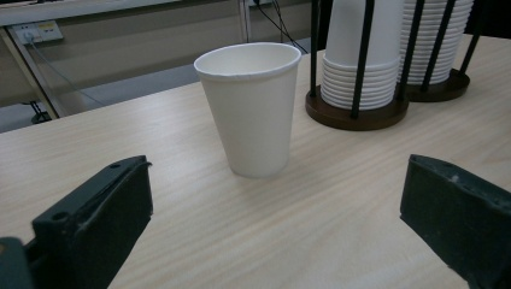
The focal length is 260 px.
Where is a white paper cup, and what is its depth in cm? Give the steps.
Pixel: (256, 59)
Opposite edges: (247, 43), (247, 176)
Size in pixels = 176 - 43 = 133 px
True size ≈ 10.7 cm
Distance = focal length · true size / size in pixels = 260 · 10.7 / 133 = 20.9 cm
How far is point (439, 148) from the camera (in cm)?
22.0
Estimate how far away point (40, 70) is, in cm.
128.9
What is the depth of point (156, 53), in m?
1.471
